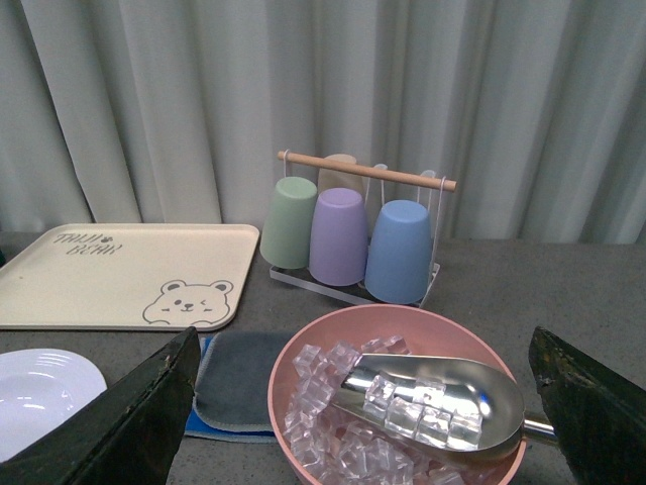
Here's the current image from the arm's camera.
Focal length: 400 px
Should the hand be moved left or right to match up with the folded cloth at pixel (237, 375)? left
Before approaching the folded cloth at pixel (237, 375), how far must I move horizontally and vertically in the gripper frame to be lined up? 10.3 cm to the left; 27.1 cm down
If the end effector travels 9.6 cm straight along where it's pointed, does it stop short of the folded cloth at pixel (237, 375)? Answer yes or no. yes
